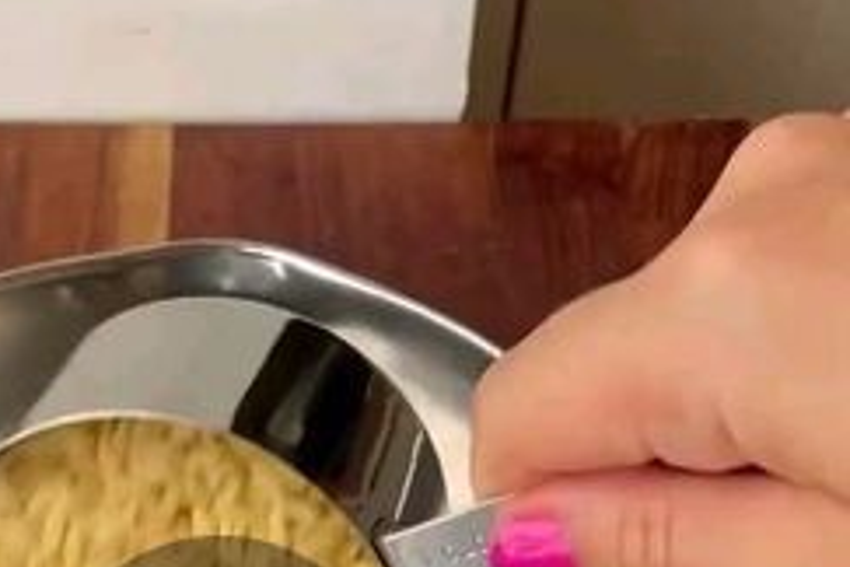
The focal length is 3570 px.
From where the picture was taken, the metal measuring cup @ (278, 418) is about 58 cm away.
